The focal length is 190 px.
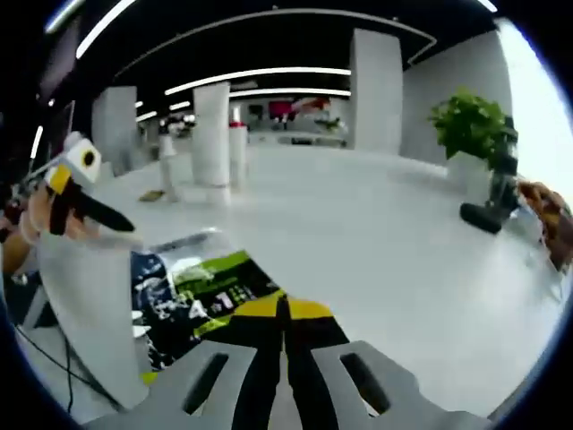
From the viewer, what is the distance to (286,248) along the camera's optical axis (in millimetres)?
195

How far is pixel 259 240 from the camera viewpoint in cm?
20.8

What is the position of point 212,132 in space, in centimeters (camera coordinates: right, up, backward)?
(-10.3, 11.6, -24.0)

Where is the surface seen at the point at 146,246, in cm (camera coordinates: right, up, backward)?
(-16.9, -4.0, -18.5)

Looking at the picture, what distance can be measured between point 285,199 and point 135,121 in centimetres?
485.2

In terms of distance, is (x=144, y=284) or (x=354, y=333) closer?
(x=354, y=333)

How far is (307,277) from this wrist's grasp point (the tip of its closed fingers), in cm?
3.1

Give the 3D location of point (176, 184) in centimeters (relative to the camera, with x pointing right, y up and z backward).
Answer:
(-19.5, 5.3, -30.2)

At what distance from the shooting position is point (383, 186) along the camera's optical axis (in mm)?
393

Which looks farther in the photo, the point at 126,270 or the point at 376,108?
the point at 376,108

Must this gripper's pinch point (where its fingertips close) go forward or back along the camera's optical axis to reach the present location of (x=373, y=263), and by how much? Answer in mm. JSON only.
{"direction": "forward", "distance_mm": 41}

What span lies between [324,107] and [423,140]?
3024 mm

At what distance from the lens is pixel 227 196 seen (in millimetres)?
294

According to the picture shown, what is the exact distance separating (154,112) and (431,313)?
5939 mm

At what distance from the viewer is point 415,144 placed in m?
2.669

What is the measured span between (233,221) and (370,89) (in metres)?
2.743

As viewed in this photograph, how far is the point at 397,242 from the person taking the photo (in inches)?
7.85

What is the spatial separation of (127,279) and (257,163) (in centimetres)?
50.8

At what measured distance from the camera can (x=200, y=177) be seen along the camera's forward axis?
0.274 metres

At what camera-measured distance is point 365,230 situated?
0.225 meters

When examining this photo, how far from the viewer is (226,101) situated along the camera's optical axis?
22.7 cm

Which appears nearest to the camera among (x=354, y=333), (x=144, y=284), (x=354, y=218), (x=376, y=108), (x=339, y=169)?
(x=354, y=333)

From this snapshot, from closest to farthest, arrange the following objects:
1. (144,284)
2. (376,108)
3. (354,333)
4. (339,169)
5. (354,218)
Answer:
(354,333) < (144,284) < (354,218) < (339,169) < (376,108)

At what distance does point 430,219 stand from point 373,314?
0.230 meters

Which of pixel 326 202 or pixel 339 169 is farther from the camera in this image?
pixel 339 169

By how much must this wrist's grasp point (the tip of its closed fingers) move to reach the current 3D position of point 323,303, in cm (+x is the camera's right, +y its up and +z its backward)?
(1.8, -1.2, -0.3)

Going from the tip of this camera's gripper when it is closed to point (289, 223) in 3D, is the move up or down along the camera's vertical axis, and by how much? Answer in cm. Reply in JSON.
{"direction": "up", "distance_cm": 4.3}
